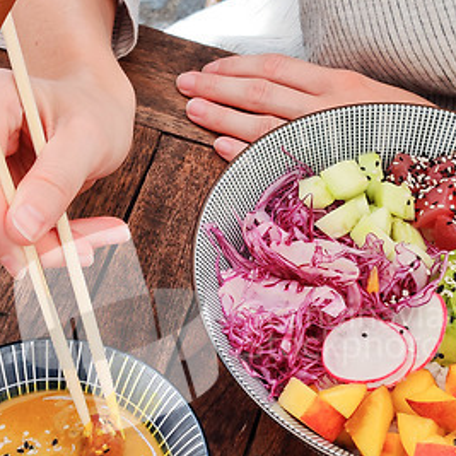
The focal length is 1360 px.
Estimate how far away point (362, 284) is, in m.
0.609
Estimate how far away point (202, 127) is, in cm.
66.0
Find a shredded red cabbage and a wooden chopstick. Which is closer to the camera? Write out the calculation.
Shredded red cabbage: at (304, 286), depth ~ 61.1 cm
Wooden chopstick: at (64, 228), depth ~ 54.9 cm
Compare the depths: 54.9 < 61.1
Answer: wooden chopstick
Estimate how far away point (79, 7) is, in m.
0.637
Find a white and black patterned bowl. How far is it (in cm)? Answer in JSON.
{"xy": [31, 378], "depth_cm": 55.7}
